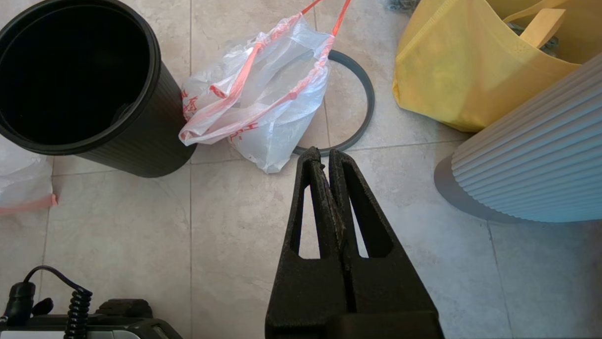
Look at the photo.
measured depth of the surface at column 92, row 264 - 639 millimeters
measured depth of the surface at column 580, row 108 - 325 millimeters
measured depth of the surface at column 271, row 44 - 526 millimeters
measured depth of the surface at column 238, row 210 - 659 millimeters
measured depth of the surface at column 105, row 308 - 531 millimeters
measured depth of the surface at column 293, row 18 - 519 millimeters
